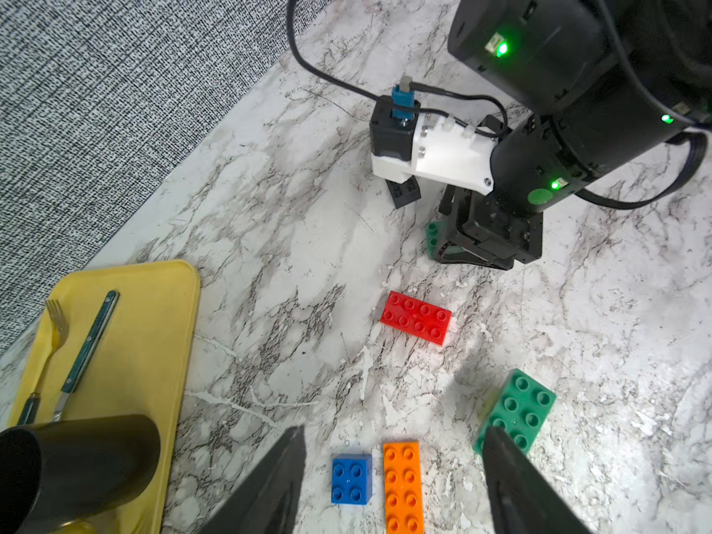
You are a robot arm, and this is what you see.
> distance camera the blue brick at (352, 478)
Around 24.8 cm.
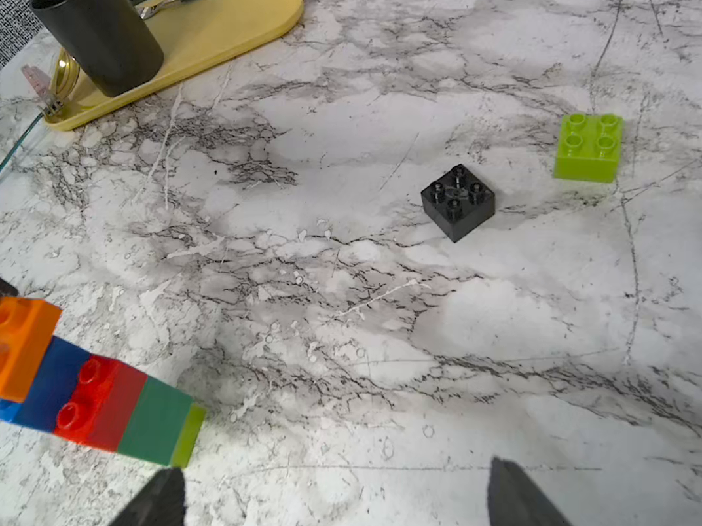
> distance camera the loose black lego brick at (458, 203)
Around 26.2 cm.
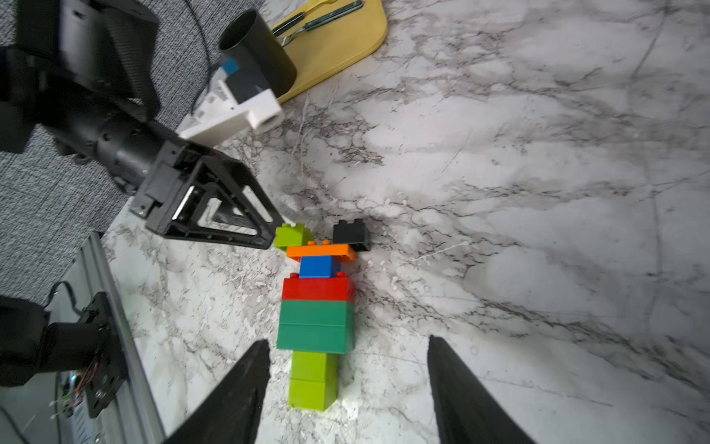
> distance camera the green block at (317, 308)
Around 22.0 cm.
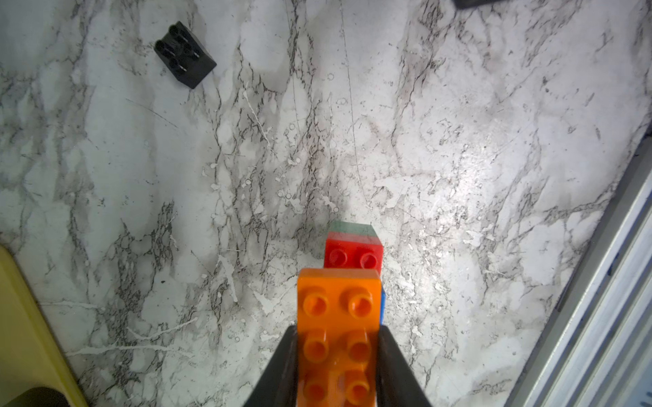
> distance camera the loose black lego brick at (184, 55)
Around 18.0 cm.
